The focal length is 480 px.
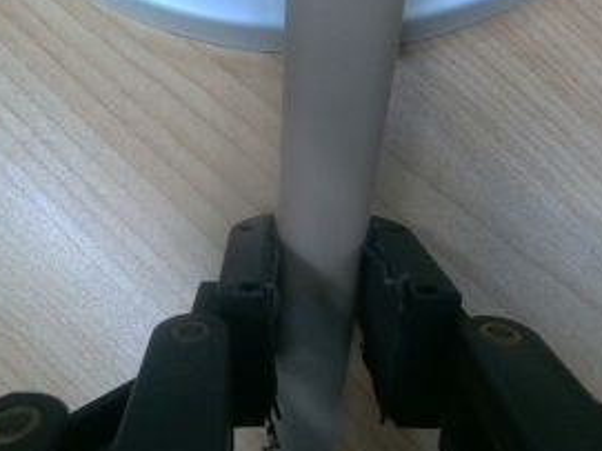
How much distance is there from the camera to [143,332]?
0.372ft

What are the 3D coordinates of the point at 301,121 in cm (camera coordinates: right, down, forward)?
(0.0, -1.6, 7.5)

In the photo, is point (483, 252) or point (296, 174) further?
point (483, 252)

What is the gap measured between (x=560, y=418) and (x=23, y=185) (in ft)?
0.383

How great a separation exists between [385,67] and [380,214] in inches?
1.90

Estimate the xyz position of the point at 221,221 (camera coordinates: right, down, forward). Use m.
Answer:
(-0.019, -0.001, 0.115)

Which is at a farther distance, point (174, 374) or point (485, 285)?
point (485, 285)

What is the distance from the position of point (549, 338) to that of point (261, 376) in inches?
2.99

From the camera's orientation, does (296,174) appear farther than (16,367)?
No

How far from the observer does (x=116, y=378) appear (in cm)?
11.3

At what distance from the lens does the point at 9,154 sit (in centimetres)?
11.3

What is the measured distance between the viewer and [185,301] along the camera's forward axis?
114 mm

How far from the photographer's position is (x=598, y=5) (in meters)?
0.118

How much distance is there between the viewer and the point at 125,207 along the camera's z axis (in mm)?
114

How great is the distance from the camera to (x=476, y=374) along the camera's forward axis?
0.214ft

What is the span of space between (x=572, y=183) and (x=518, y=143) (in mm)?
16

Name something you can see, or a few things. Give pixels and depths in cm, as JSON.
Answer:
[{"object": "grey handle", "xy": [332, 189], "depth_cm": 7.8}]

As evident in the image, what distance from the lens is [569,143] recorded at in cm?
11.7
